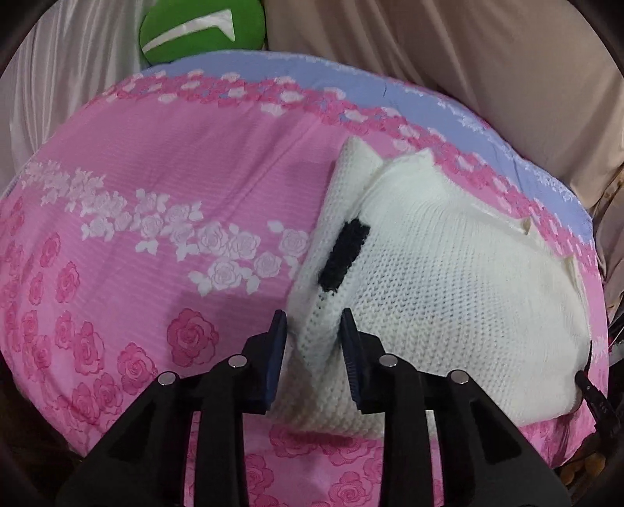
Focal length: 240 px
**Question:** is the point at (485, 315) closer than 33 centimeters to the camera
Write 1 for yes and 0 for no.
**Answer:** 1

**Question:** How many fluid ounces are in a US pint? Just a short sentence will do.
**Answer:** There are 16 US fluid ounces in a US pint.

**Question:** The point at (419, 161) is less than 8 centimeters from camera, true? Write 1 for yes and 0 for no.
**Answer:** 0

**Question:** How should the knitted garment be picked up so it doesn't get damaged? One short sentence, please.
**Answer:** Grip a thick fold of it gently and lift slowly so the knit doesn't snag or stretch.

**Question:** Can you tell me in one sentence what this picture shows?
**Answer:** A black two-fingered gripper is at a folded white knit garment lying on a pink, rose-patterned sheet, with a green cushion and beige fabric in the background.

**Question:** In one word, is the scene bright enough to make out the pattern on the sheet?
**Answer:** Yes

